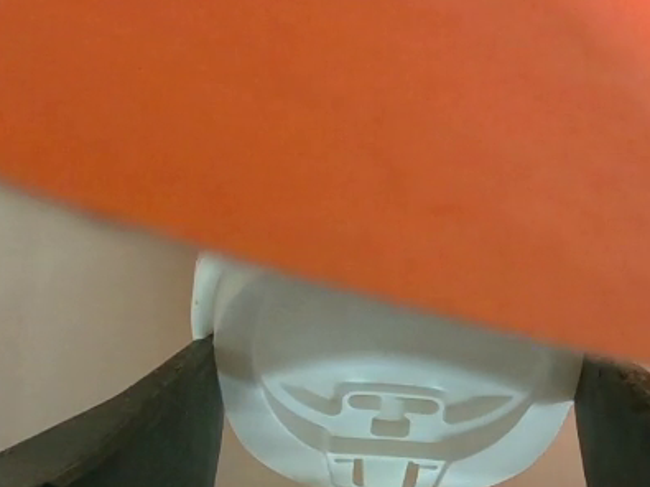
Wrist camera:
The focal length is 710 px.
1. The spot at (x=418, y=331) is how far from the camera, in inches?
5.5 in.
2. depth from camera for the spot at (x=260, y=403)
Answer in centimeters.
15.1 cm.
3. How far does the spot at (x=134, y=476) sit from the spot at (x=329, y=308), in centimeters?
5.3 cm.
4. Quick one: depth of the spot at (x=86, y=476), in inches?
3.3 in.
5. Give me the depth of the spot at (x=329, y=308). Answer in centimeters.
13.8 cm.
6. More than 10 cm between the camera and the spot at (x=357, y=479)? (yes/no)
Yes.
